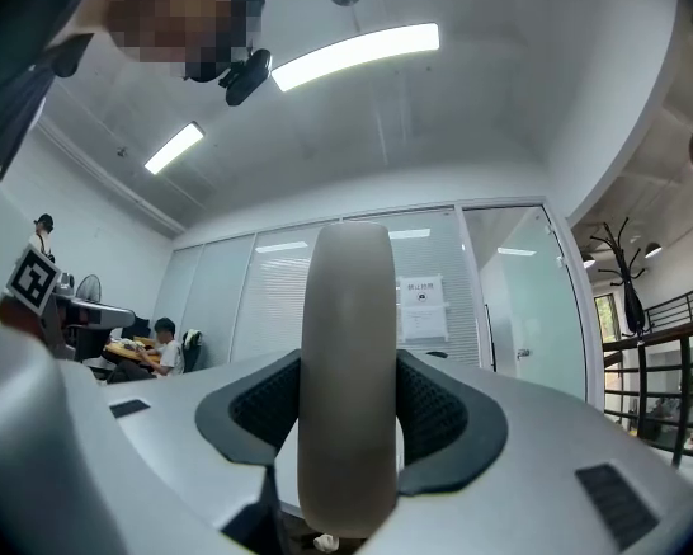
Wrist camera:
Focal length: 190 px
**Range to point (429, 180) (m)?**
1.63m

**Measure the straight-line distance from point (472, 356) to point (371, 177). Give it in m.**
1.86m

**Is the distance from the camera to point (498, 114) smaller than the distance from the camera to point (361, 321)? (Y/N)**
N

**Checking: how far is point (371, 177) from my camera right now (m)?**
1.86m

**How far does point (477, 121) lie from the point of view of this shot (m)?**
1.56m

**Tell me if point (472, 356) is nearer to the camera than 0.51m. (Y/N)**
N

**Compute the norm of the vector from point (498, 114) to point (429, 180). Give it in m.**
1.37m

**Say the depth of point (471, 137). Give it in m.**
1.62m

